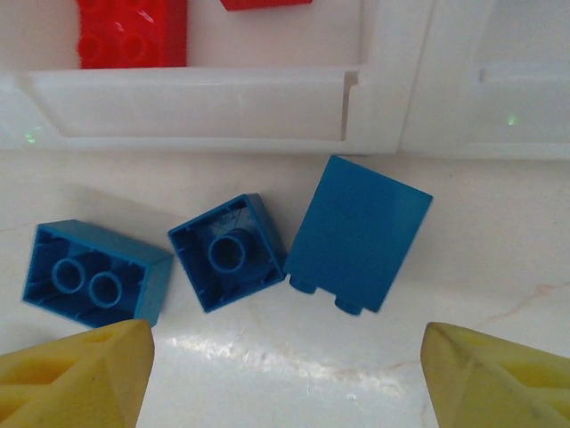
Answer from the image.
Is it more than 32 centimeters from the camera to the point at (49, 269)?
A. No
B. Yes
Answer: A
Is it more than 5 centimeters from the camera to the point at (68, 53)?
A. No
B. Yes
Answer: B
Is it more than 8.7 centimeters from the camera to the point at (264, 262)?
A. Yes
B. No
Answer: A
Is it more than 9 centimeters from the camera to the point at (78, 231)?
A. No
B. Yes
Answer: B
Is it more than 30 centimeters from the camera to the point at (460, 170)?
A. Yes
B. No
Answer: B
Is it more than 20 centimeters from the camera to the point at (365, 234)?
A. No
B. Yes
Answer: A
